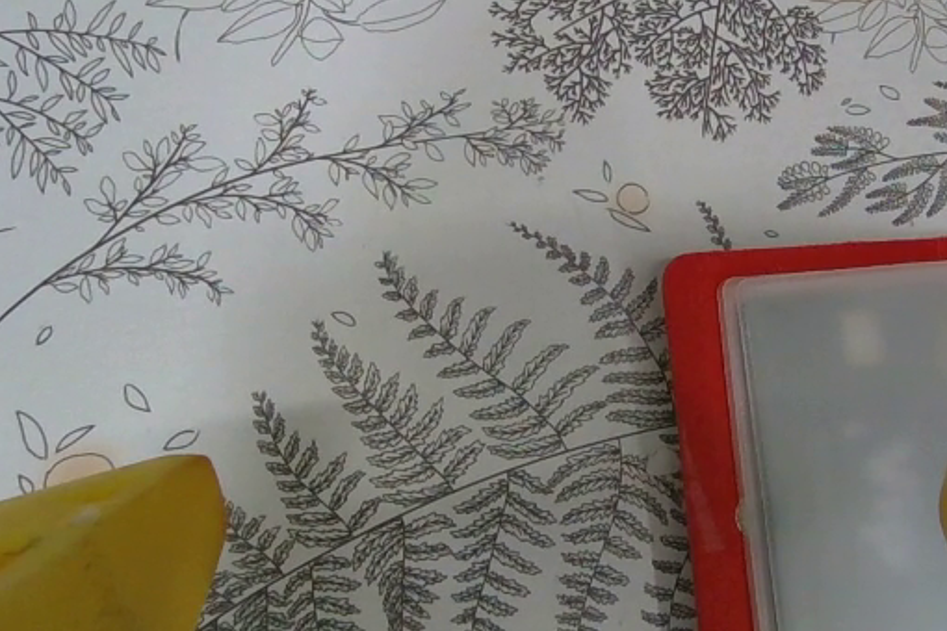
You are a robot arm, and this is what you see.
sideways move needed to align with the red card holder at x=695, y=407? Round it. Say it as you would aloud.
one inch right
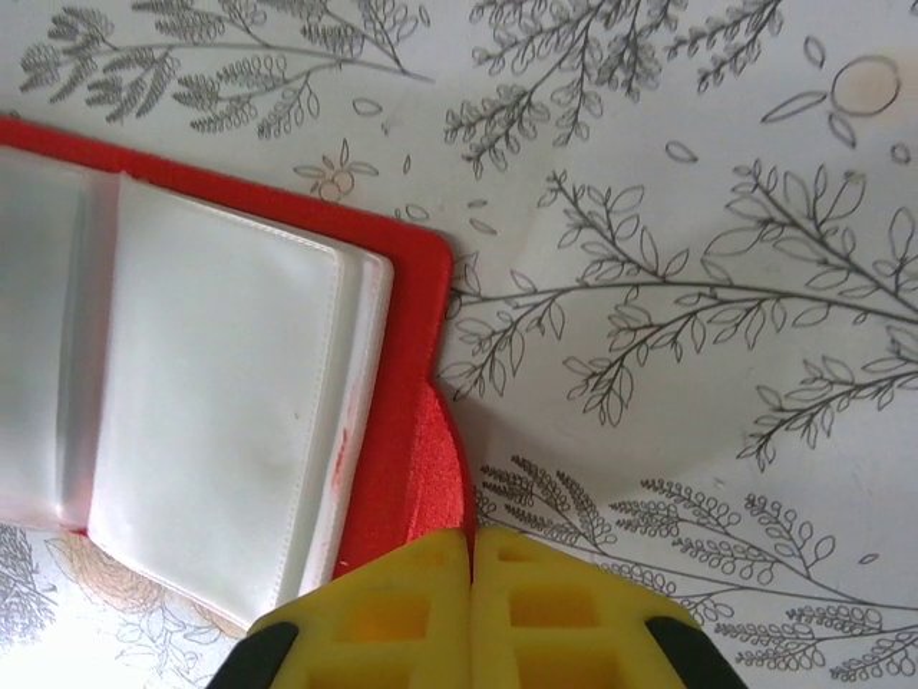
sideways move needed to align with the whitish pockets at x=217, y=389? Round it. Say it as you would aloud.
two inches left
